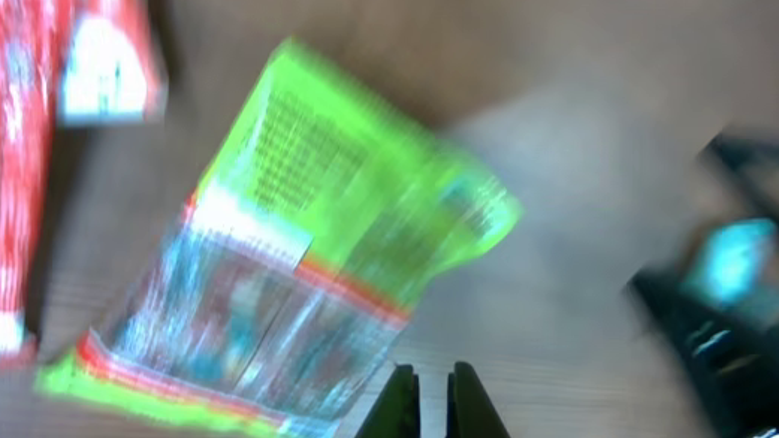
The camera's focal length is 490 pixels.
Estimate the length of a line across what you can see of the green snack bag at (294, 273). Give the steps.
Physical size: about 18.9 cm
Edges: (184, 425), (407, 120)
Size in pixels = sqrt((407 - 184)^2 + (425 - 120)^2) = 378 px
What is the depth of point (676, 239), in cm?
40.0
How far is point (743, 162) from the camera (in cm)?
21.0
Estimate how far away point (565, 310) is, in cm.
36.0
